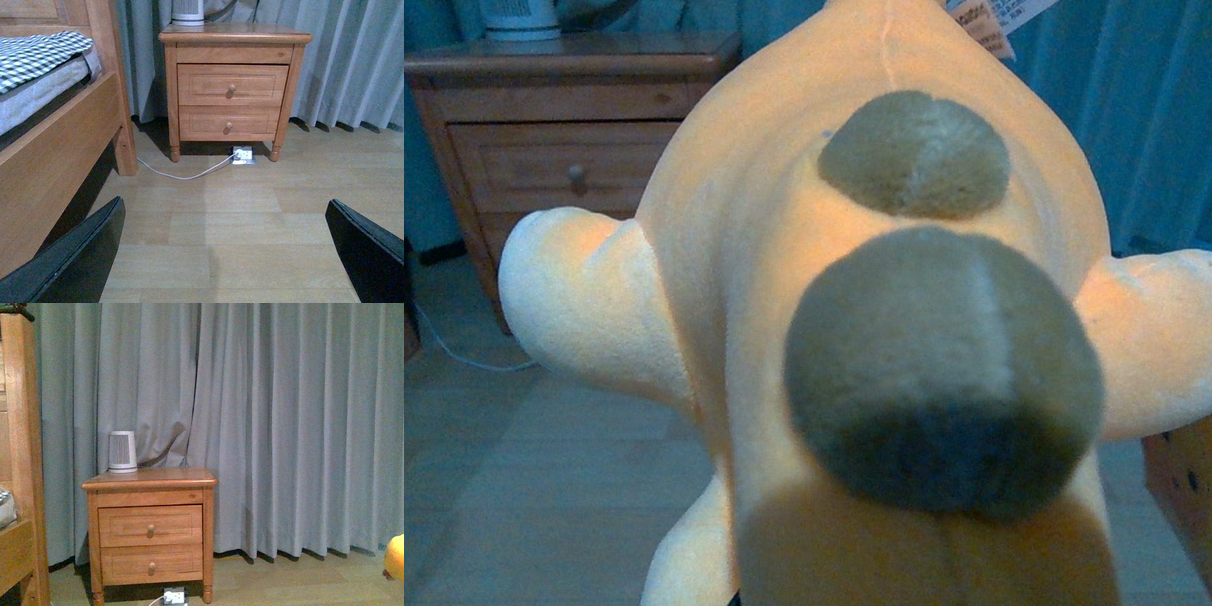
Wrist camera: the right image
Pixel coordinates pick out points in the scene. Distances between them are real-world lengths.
**Please determine how far apart the spot at (x=431, y=536) and the spot at (x=1062, y=477) are. Write numbers in words.**
eighty-eight centimetres

**Give me the depth of the yellow-orange plush animal at (x=888, y=293). Write numbers in words.**
five centimetres

**What depth does the camera see the spot at (x=1096, y=273) at? Write numbers in words.**
twelve centimetres

**What's the depth to the spot at (x=695, y=203)? Write numbers in words.**
ten centimetres

**Is the distance from the camera to the spot at (x=431, y=536) greater than the distance to the spot at (x=743, y=184)?**
yes

**Next, the distance between the spot at (x=505, y=98) and the yellow-orange plush animal at (x=888, y=293). Write numbers in words.**
ninety-seven centimetres

